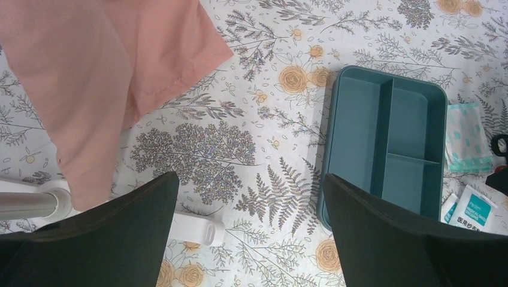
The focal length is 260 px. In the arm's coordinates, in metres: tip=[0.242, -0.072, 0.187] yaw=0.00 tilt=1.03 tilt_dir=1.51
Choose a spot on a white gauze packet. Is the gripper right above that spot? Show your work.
White gauze packet: pixel (473, 214)
Going straight down, the gripper lands at: (238, 182)
Gap right in the image ≈ 0.319 m
Gap up in the image ≈ -0.042 m
Image right, in the arm's axes = (cos(yaw), sin(yaw)) = (cos(0.00), sin(0.00)) = (1.000, 0.000)
Image up, in the arm's axes = (-sin(yaw), cos(yaw)) = (0.000, 1.000)
Move = gap right × image right + gap up × image up = 0.319 × (1.000, 0.000) + (-0.042) × (0.000, 1.000) = (0.319, -0.042) m
Goal = tip + move = (0.242, -0.072) + (0.319, -0.042) = (0.561, -0.114) m
Distance to move = √(0.319² + (-0.042)²) = 0.322 m
Lined up (within 0.02 m)? 0.322 ≥ 0.02, so no
